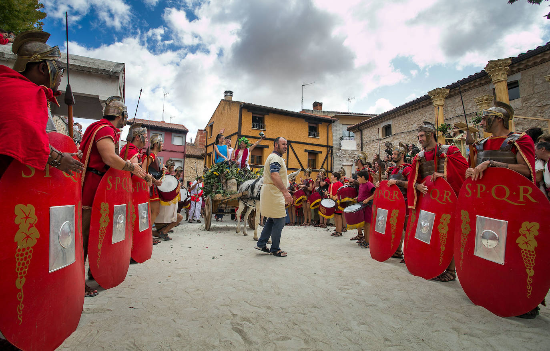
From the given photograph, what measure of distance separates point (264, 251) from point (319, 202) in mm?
5101

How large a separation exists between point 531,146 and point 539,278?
1.23 meters

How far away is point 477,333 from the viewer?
6.40 feet

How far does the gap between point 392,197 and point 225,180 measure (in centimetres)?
480

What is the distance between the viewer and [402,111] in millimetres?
16188

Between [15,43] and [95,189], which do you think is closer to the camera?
[15,43]

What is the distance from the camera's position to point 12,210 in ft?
4.30

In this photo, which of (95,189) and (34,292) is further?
(95,189)

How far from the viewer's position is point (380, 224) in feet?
12.6

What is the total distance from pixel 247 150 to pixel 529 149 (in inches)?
249

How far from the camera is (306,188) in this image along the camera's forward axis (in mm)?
10094

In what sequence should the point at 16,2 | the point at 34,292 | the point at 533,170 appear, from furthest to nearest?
the point at 16,2 > the point at 533,170 > the point at 34,292

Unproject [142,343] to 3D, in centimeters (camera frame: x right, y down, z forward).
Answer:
(-92, 116, 175)

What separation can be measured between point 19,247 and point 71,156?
0.58 m

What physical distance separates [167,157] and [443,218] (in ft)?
94.9

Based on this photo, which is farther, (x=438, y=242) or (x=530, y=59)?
(x=530, y=59)

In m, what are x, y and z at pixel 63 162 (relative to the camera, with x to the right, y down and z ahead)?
(-1.30, -0.08, 1.54)

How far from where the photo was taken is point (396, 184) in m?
3.92

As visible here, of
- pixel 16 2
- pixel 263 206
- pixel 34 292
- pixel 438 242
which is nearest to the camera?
pixel 34 292

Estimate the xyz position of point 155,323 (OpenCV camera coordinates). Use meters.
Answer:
(-0.96, 1.19, 2.02)

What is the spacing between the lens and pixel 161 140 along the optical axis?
4.85 meters

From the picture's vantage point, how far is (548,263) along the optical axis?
6.18ft

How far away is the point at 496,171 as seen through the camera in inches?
90.1
